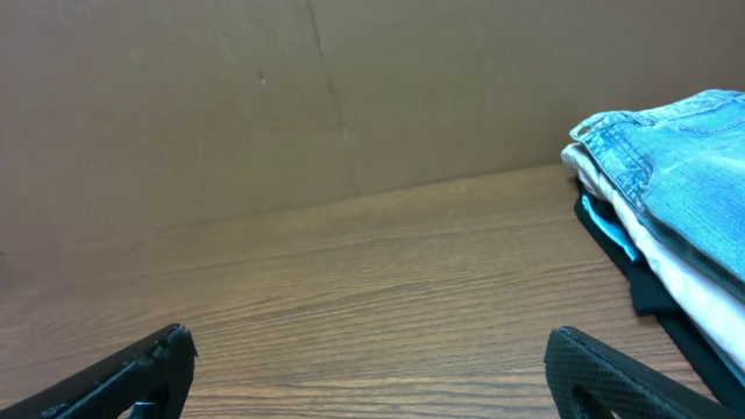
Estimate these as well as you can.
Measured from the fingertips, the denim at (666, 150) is 392 millimeters away.
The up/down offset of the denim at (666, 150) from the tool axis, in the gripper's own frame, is 26 millimeters down.
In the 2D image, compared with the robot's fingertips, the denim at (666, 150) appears higher.
